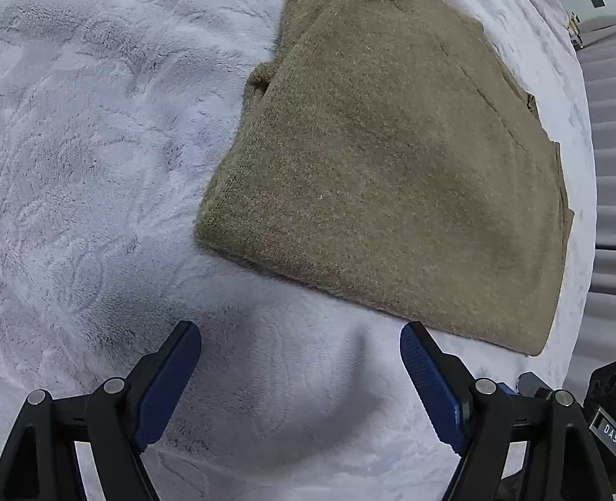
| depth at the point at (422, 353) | 9.6 cm |
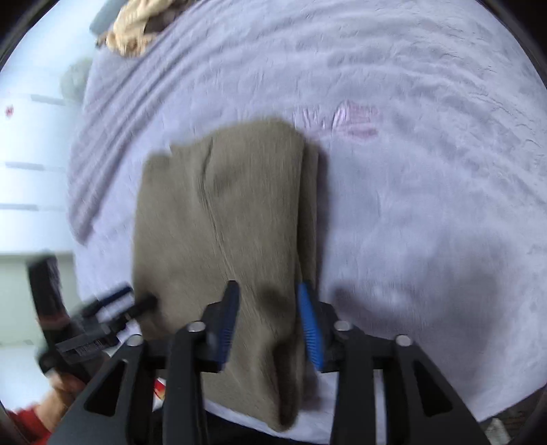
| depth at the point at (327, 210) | 16.2 cm |
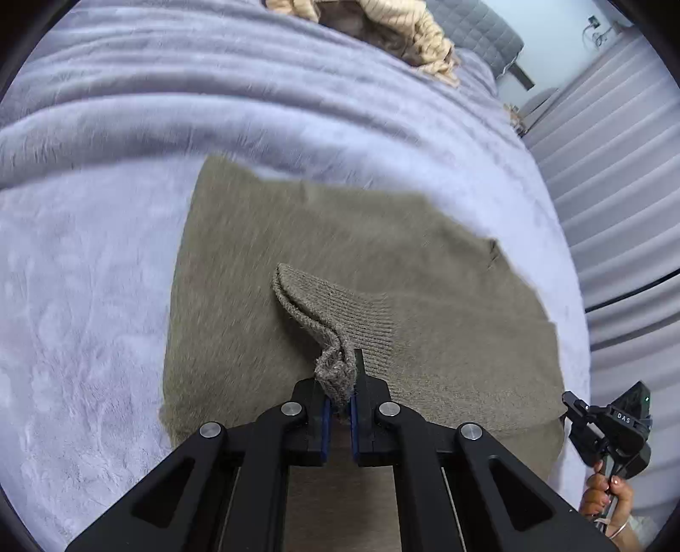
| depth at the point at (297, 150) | 17.8 cm |
